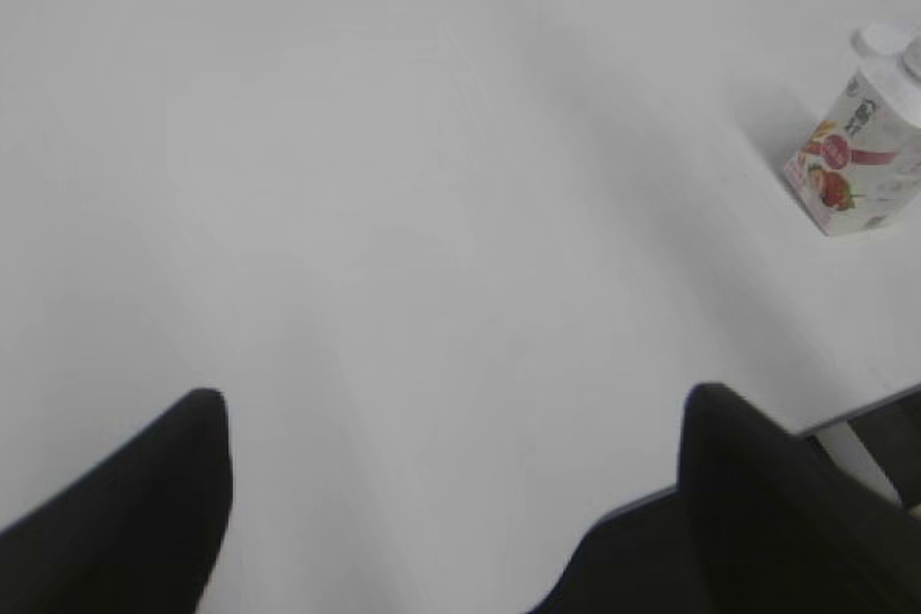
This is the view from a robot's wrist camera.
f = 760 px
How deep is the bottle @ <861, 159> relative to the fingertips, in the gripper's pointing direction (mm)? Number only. 290
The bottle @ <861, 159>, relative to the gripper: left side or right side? right
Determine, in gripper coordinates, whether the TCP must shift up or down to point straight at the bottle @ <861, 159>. down
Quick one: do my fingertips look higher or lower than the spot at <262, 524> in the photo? higher
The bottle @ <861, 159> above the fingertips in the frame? yes
